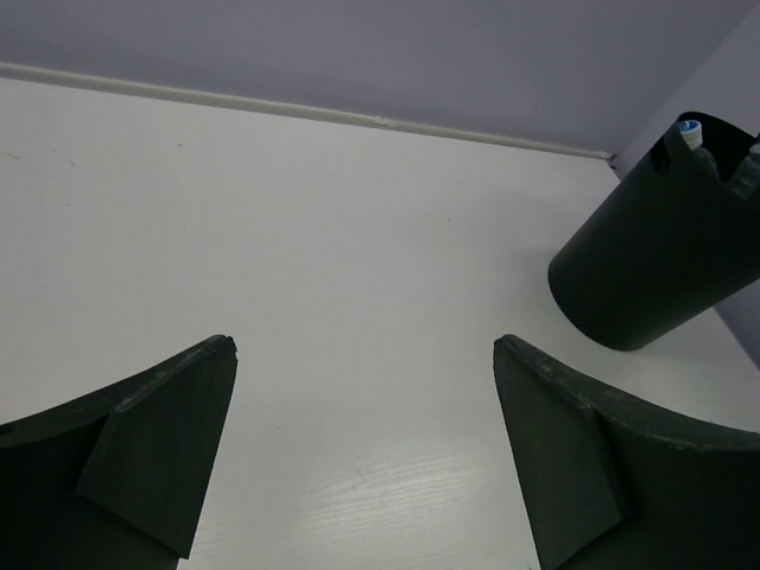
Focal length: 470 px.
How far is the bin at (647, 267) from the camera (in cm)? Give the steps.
Real size ≈ 17.4 cm
Opposite edges: (618, 186), (736, 291)
Size in pixels = √((736 − 618)² + (291 − 186)²) = 158 px
Depth = focal length × real size / size in pixels = 470 × 17.4 / 158 = 51.8 cm
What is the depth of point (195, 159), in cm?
56.5
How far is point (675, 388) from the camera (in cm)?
61.6
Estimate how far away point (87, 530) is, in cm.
7.6
